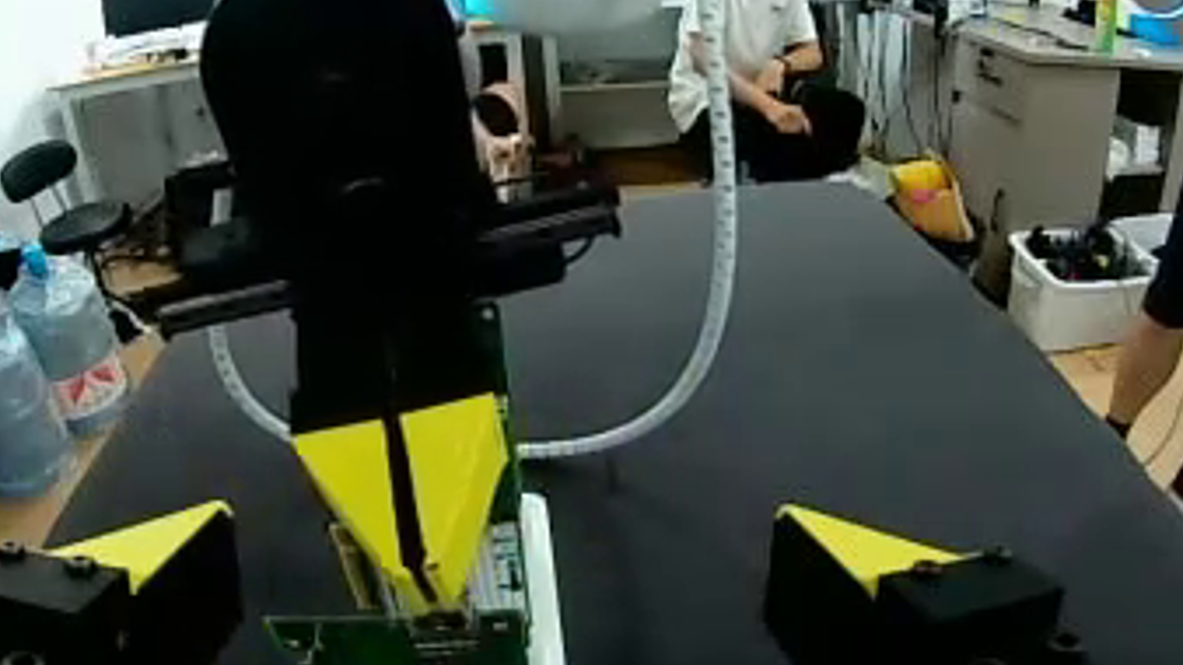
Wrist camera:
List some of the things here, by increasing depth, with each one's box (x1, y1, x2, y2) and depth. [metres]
- white storage bin: [1008, 231, 1152, 354]; 1.483 m
- clear blue water bottle: [7, 242, 130, 434]; 1.532 m
- yellow bag: [892, 158, 973, 245]; 1.600 m
- black stool: [0, 140, 130, 273]; 1.950 m

